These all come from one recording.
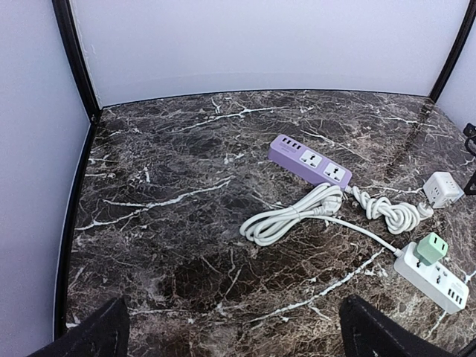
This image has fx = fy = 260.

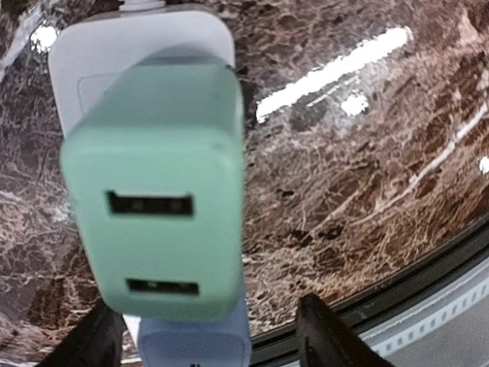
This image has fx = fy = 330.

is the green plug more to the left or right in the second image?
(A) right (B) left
B
